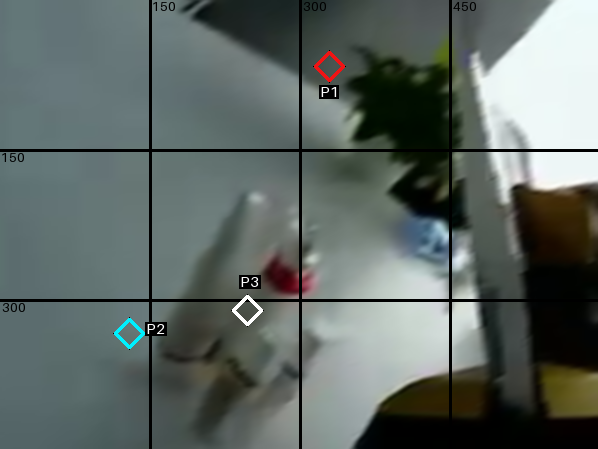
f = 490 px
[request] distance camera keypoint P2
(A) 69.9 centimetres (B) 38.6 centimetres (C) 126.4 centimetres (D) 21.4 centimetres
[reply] (B)
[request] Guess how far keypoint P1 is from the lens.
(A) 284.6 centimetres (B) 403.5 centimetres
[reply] (A)
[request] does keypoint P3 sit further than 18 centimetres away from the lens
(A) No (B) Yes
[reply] (B)
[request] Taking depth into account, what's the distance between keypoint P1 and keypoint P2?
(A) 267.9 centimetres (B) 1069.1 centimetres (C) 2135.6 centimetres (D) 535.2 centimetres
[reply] (A)
